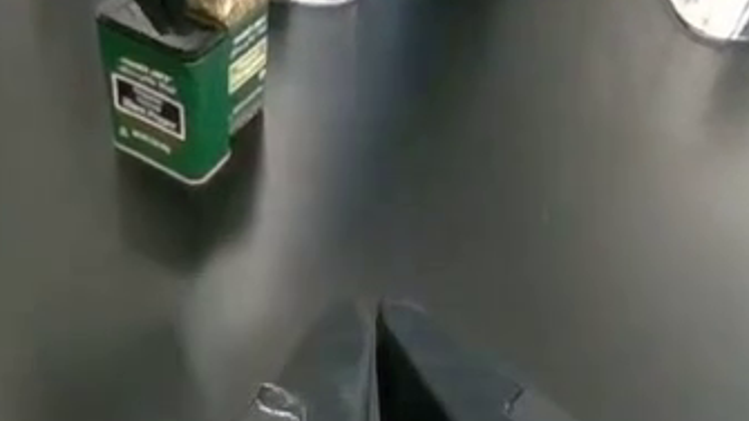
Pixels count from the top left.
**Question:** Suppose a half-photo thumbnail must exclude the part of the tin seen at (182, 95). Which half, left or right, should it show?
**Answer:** right

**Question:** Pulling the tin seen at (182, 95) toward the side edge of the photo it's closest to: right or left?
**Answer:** left

